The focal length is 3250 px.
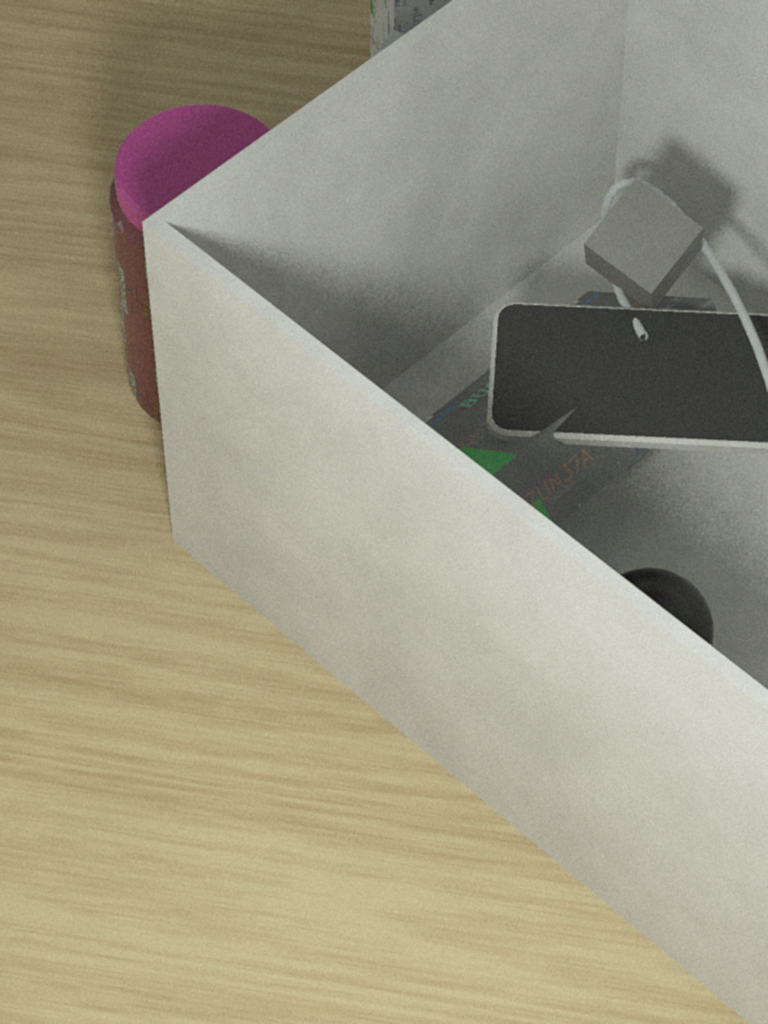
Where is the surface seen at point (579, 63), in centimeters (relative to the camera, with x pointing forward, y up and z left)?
(151.1, 20.9, -9.1)

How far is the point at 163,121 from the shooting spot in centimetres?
146.2

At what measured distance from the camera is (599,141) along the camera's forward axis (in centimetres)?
157.2

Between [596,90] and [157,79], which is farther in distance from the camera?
[157,79]

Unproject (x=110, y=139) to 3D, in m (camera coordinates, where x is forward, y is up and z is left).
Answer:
(1.661, 0.191, 0.140)

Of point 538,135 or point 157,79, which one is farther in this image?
point 157,79

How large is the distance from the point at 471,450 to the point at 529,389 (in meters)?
0.04

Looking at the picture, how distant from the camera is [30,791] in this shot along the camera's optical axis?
1.43m

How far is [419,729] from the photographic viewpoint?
1.43 metres

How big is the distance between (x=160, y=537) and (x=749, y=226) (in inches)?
12.48

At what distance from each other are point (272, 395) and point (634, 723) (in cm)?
20.6

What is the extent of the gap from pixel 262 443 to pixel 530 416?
135 millimetres

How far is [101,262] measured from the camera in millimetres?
1611

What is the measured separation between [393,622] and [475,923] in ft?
0.44

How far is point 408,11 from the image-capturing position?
1.61m

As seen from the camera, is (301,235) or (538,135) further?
(538,135)

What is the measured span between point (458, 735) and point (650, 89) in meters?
0.34

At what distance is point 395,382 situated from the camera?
1.56 metres

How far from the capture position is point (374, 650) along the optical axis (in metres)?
1.41

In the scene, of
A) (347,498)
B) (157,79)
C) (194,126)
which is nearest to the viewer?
(347,498)

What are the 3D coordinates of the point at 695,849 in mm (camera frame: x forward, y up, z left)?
(1297, -135, -124)

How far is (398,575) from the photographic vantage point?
53.18 inches

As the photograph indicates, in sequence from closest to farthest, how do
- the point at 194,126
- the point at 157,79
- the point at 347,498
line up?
the point at 347,498
the point at 194,126
the point at 157,79
